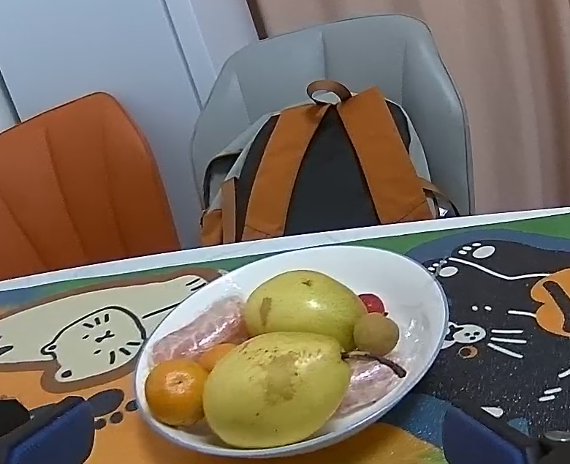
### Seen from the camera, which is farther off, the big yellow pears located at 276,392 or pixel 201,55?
pixel 201,55

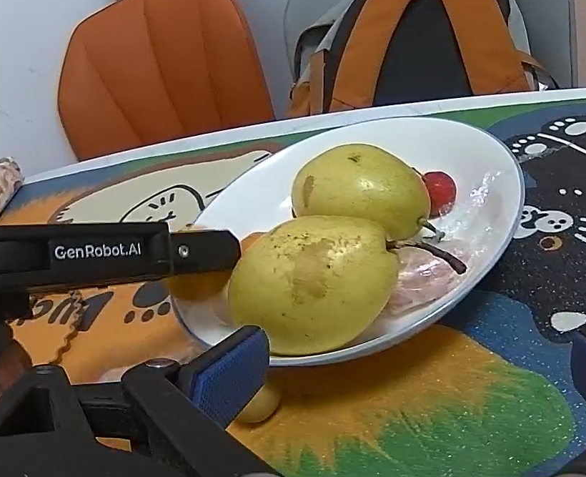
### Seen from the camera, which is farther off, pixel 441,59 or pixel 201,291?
pixel 441,59

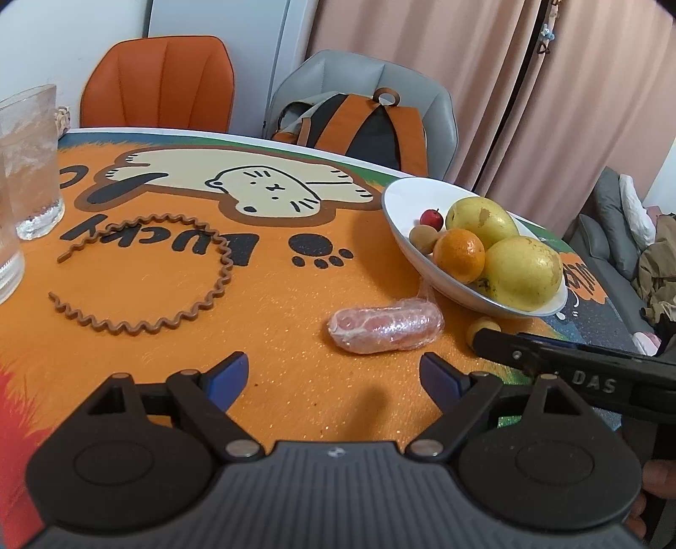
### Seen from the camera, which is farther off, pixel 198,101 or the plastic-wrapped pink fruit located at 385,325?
pixel 198,101

